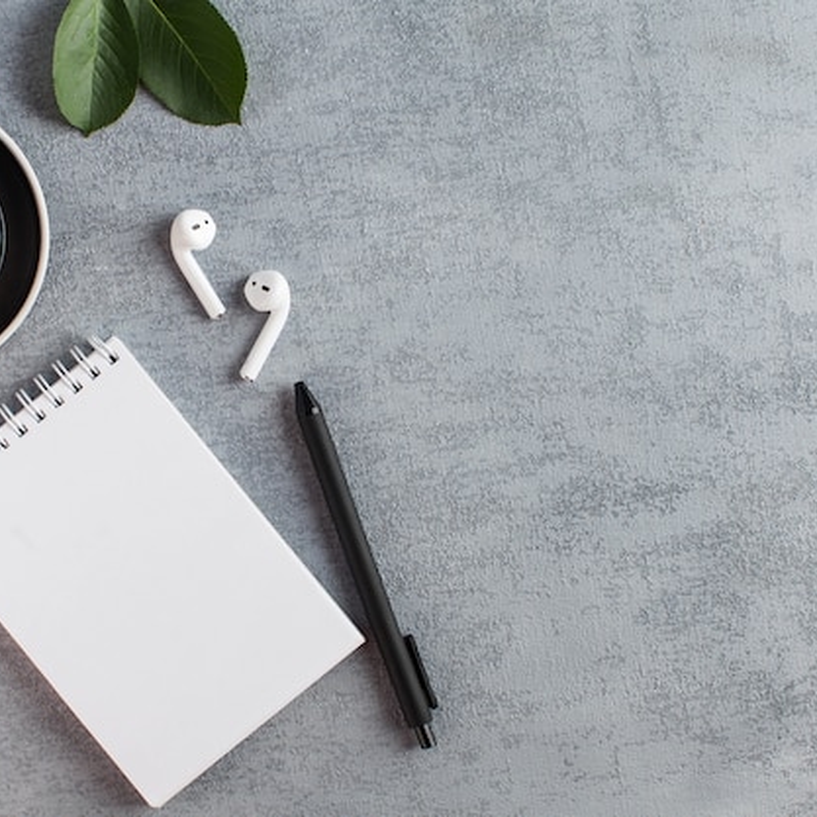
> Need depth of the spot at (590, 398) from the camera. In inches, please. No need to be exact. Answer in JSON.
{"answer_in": 27}
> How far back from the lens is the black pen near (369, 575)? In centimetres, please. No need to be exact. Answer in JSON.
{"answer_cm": 66}
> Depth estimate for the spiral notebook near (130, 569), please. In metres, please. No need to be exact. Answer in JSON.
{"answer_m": 0.65}
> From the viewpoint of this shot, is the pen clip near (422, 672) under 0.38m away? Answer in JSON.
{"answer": false}
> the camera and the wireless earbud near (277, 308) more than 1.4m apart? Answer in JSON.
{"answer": false}
